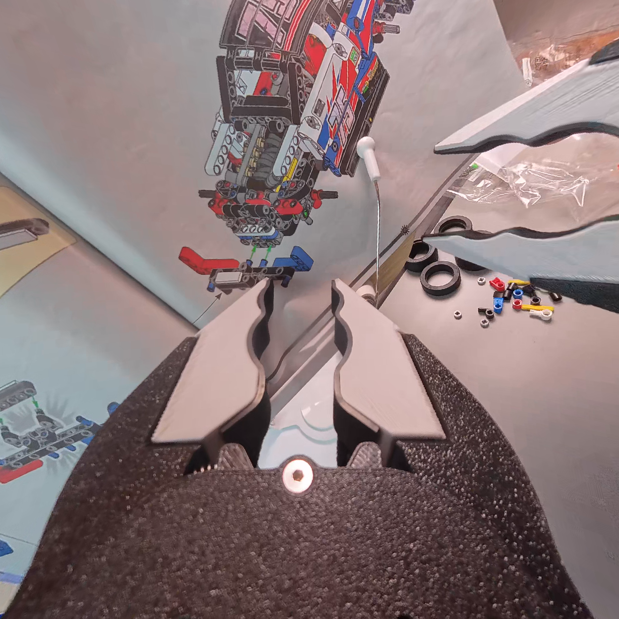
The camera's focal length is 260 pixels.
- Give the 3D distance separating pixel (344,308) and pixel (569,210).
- 32.1 centimetres
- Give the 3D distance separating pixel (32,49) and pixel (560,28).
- 53.0 centimetres
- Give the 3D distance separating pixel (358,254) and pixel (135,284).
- 12.0 centimetres
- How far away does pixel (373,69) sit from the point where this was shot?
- 14.2 centimetres
